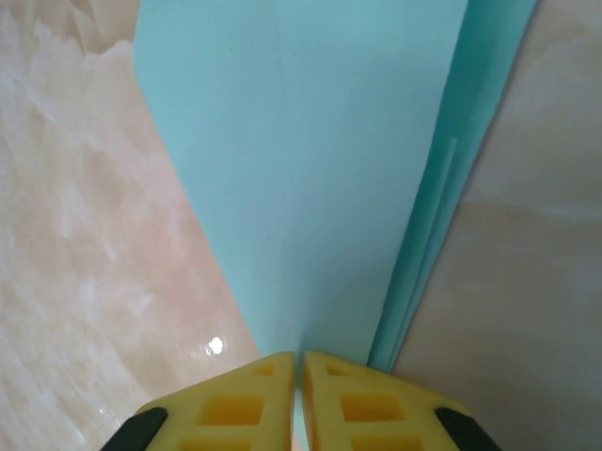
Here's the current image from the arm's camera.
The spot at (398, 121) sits 71 mm from the camera.
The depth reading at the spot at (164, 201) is 107 mm.
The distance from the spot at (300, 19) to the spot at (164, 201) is 62 mm.
